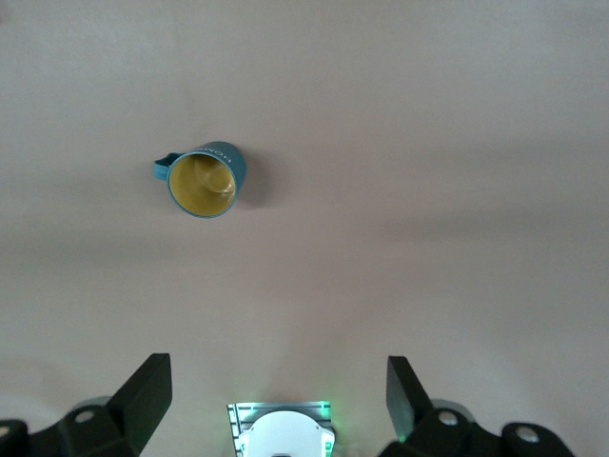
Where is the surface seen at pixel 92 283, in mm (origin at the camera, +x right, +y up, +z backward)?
(-350, -87, -598)

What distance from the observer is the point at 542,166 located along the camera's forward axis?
0.516m

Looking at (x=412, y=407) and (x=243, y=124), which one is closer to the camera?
(x=412, y=407)

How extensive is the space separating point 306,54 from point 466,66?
20.5cm

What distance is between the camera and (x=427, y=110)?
0.489 meters

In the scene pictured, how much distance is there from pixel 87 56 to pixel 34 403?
64.9 cm

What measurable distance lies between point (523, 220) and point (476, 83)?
8.57 inches

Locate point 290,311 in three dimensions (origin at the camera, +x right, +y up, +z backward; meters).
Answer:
(-0.027, -0.136, -0.615)

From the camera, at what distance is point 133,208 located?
548 mm

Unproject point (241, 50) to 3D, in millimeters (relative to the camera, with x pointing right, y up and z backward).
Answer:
(-83, 227, -464)

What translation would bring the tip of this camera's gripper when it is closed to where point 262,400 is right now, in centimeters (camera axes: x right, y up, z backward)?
(-7.4, -26.3, -53.0)

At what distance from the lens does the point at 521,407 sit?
694 millimetres

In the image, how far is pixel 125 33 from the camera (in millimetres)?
457

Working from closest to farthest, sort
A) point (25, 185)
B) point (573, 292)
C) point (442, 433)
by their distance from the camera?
point (442, 433) < point (25, 185) < point (573, 292)

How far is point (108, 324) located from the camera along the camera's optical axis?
629 mm

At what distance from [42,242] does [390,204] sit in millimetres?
541

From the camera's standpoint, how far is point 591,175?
52.1 centimetres

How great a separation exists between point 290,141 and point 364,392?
18.84 inches

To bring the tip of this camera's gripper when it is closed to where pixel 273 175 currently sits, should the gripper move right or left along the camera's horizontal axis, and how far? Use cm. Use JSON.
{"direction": "left", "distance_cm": 3.7}

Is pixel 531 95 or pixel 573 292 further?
pixel 573 292

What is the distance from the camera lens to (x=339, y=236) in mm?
561

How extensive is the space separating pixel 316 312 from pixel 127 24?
48.9 centimetres

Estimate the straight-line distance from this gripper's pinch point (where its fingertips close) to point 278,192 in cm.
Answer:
39.1

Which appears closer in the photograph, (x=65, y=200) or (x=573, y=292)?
(x=65, y=200)

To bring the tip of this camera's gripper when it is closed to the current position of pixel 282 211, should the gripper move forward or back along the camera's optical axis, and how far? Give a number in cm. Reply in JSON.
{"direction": "forward", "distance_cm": 38.4}

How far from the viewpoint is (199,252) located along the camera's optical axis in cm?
57.5

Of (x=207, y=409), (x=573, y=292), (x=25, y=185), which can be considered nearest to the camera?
(x=25, y=185)
